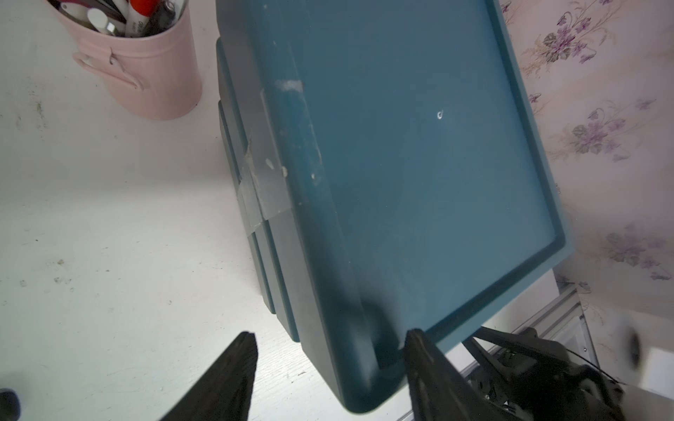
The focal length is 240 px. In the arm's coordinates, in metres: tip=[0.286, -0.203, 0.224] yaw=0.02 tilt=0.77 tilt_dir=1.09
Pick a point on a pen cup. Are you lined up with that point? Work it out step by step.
Pen cup: pixel (146, 69)
Spot straight below the gripper: (332, 340)
Error right in the image ≈ -0.110 m
Error up in the image ≈ 0.176 m
Image right, in the arm's axes = (cos(yaw), sin(yaw)) = (cos(0.02), sin(0.02)) = (1.000, 0.020)
Image up, in the arm's axes = (-sin(yaw), cos(yaw)) = (-0.020, 1.000)
Move = error right × image right + error up × image up = -0.110 × (1.000, 0.020) + 0.176 × (-0.020, 1.000) = (-0.114, 0.174) m
Goal = tip + move = (0.286, -0.203) + (-0.114, 0.174) = (0.172, -0.029) m
Length of the move = √((-0.114)² + 0.174²) = 0.208 m
Lined up (within 0.02 m)? 0.208 ≥ 0.02, so no
